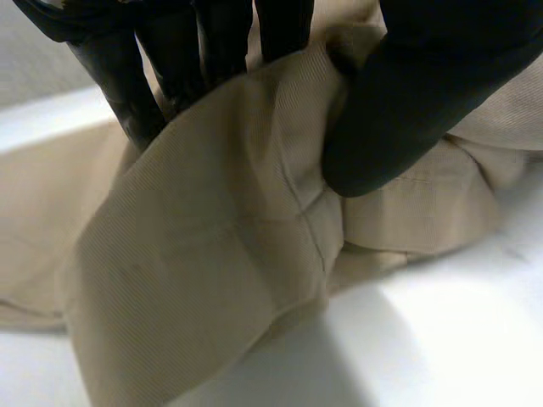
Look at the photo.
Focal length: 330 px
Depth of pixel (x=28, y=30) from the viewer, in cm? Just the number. 57.0
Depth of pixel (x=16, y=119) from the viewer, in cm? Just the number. 56.8
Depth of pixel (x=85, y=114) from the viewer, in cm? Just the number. 55.0
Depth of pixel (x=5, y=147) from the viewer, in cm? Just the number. 49.8
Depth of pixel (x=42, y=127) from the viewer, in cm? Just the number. 53.3
